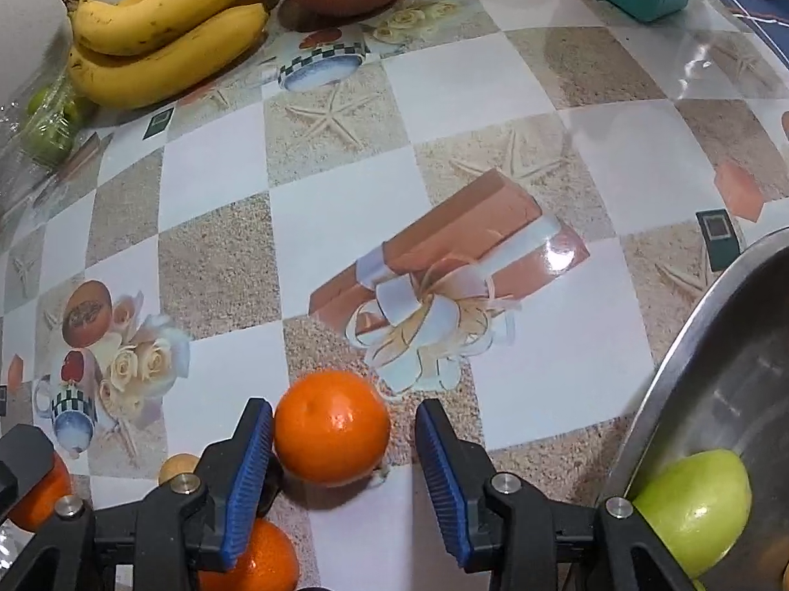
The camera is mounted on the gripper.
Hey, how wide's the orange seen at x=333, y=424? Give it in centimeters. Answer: roughly 3 centimeters
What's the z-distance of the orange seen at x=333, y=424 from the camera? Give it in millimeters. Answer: Looks like 108 millimeters.
